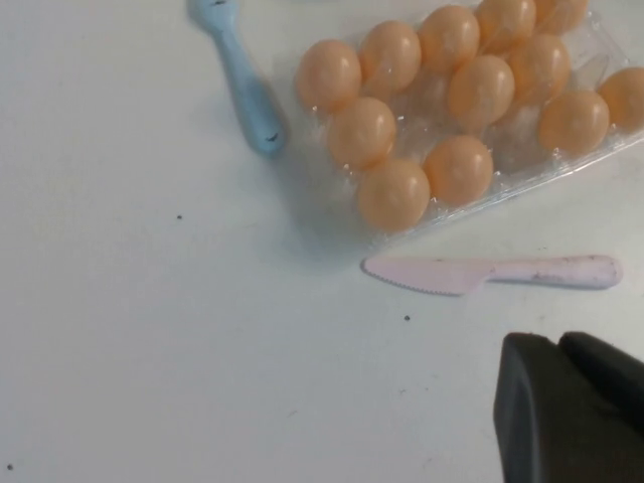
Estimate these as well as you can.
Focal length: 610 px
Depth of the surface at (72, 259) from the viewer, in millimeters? 398 millimeters
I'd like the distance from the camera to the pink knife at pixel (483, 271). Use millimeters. 405 millimeters
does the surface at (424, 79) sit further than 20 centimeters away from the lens Yes
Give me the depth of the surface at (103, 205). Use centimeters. 41.3 centimeters
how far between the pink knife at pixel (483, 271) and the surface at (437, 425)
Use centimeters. 10.5 centimeters
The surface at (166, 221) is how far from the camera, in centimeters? 41.2 centimeters
